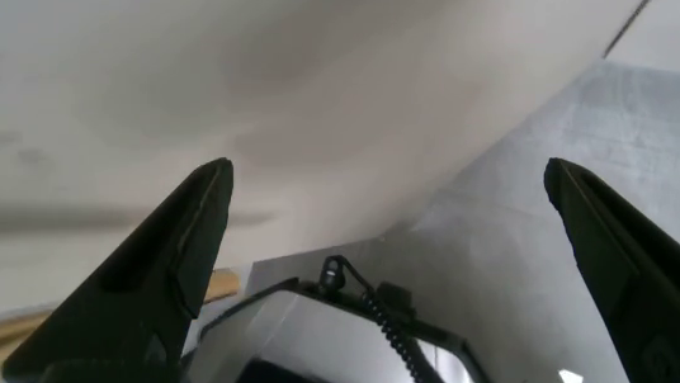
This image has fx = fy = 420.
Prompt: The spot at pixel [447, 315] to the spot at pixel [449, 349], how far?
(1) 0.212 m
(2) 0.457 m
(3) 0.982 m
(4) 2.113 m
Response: 1

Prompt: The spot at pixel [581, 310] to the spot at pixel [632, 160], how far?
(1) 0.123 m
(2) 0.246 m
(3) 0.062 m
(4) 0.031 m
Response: 2

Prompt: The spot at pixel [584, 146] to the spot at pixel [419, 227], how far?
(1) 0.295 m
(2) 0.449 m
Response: 1

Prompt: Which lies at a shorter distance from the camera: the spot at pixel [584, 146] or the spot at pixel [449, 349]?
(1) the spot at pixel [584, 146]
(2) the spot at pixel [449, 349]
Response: 2

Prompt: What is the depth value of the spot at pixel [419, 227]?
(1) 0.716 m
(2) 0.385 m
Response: 1

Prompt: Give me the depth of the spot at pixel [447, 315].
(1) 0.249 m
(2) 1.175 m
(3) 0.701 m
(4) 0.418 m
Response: 3

